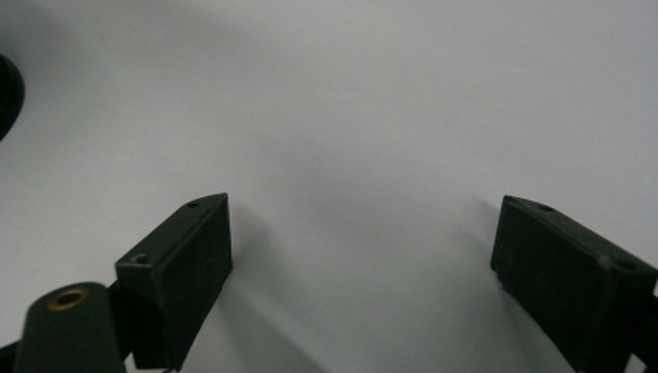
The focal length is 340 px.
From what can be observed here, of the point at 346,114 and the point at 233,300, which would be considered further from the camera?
the point at 346,114

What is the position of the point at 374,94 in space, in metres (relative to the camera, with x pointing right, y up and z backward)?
(0.018, 0.036, -0.134)

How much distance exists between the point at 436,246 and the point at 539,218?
0.04 metres

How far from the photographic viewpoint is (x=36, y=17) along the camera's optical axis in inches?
6.32

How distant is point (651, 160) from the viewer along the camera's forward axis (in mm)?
117

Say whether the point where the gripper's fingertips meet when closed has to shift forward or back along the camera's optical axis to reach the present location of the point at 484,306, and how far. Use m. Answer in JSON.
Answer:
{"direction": "back", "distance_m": 0.018}

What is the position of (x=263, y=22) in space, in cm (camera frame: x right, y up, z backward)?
(-3.0, 7.6, -15.6)

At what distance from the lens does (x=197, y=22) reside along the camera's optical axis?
15.7 centimetres

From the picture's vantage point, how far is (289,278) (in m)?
0.10

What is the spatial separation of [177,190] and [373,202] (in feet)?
0.22

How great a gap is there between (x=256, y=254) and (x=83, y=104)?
98 mm

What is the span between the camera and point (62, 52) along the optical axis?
0.15 m

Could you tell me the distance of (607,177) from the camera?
11.4 centimetres

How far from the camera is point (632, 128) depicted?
0.12m

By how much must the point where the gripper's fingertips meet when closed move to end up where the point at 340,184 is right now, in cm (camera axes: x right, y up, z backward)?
(-0.5, 0.7, -0.2)

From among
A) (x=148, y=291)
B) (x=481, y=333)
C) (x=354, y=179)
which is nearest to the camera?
(x=148, y=291)

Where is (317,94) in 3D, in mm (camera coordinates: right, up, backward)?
(-4, 37, -134)

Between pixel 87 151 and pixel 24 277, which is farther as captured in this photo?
pixel 87 151

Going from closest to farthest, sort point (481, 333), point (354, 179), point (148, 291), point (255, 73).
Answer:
point (148, 291) → point (481, 333) → point (354, 179) → point (255, 73)

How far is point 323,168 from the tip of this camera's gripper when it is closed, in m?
0.02

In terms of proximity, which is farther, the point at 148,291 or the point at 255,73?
the point at 255,73

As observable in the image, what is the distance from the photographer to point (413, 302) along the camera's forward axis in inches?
3.76

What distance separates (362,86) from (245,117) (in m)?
0.05

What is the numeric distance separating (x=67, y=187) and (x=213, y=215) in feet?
0.25

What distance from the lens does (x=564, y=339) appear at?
0.208 ft

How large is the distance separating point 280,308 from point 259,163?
4.9 centimetres

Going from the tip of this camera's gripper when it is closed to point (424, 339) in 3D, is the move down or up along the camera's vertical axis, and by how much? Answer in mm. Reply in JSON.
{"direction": "down", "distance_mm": 35}
